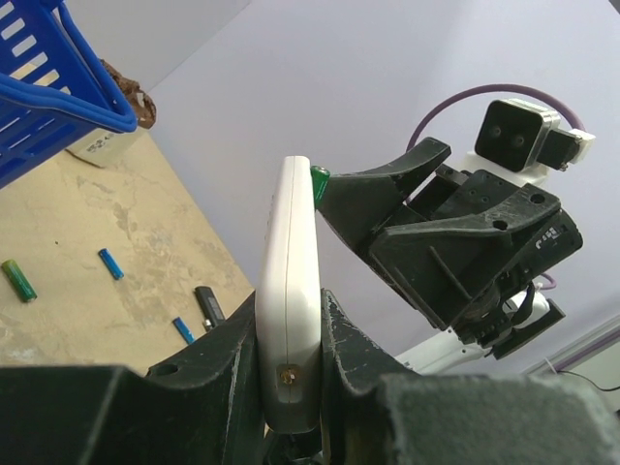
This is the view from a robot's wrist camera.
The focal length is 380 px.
| measured depth of point (246,187) | 872mm |
| 3D dist the loose batteries at (110,263) to point (58,200) | 104mm |
| camera depth of the loose batteries at (110,263) | 472mm |
| nearer to lens (point (493,265) / point (475,166)) | Point (493,265) |
| distance between point (475,166) and point (493,265) | 95mm |
| camera depth of point (295,69) | 851mm |
| depth reading for point (58,200) | 470mm |
